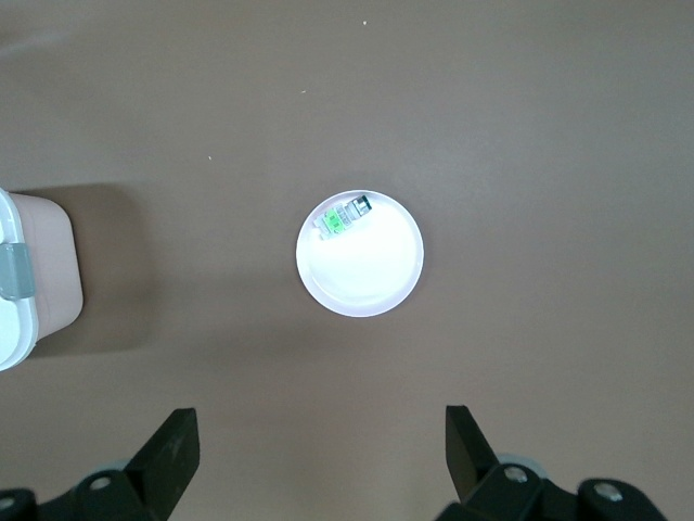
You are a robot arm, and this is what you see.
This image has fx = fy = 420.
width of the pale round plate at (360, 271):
7.3 in.
